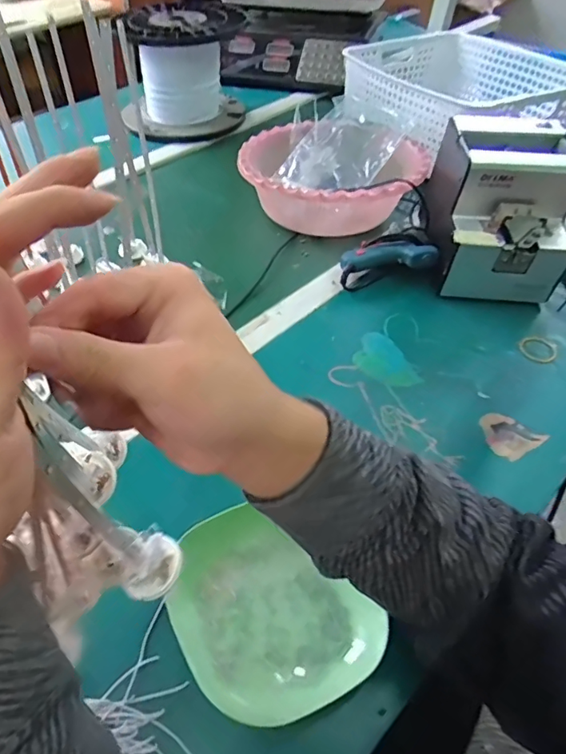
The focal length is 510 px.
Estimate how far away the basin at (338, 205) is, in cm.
74.2
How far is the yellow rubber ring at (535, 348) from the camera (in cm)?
55.6
